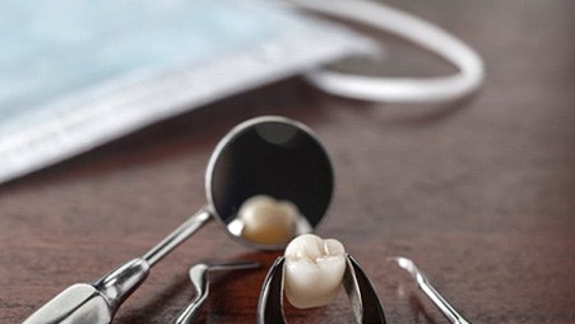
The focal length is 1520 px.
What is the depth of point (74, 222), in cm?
27.2
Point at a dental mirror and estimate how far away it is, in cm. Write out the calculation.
Position in the image: (269, 181)
Opposite edges: (247, 244), (291, 121)
Apparent size = sqrt((291 - 247)**2 + (244 - 121)**2) = 131 px
True size ~ 2.3 cm
Depth = focal length * true size / apparent size = 1520 * 2.3 / 131 = 26.7 cm
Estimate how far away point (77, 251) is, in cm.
26.2
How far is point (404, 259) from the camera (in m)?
0.262
